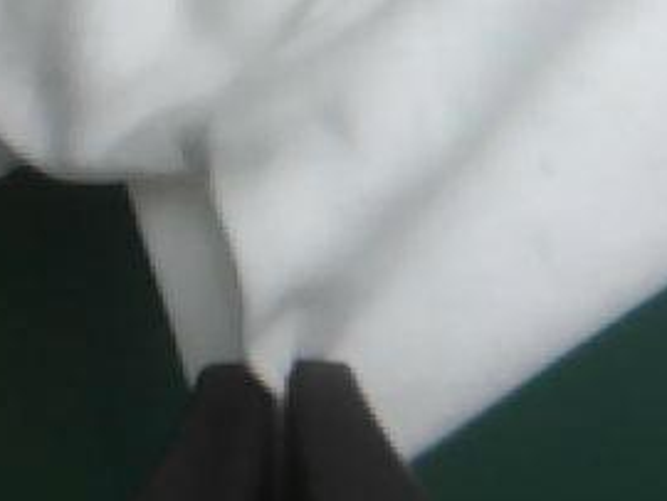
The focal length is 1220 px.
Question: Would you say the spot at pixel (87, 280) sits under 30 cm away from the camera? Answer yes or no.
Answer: yes

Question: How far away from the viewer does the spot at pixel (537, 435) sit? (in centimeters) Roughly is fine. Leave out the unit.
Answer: 23

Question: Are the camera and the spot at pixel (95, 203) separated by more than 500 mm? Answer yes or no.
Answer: no

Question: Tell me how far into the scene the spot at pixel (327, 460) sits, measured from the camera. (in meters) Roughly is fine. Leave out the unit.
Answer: 0.10

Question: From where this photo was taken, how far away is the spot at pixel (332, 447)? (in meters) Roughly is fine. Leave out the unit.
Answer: 0.10

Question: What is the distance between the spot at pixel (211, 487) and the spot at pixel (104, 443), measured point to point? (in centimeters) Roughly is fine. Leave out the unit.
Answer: 14

